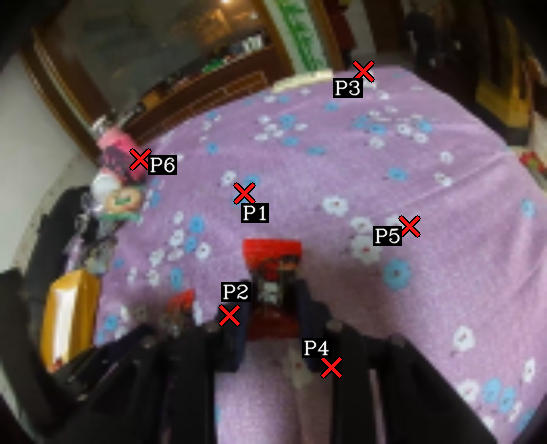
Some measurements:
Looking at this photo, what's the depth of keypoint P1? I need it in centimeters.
23.6 centimeters
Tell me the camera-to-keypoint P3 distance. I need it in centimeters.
31.6 centimeters
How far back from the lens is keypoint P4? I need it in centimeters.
6.5 centimeters
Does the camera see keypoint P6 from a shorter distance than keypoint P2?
No
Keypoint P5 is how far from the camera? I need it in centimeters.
14.3 centimeters
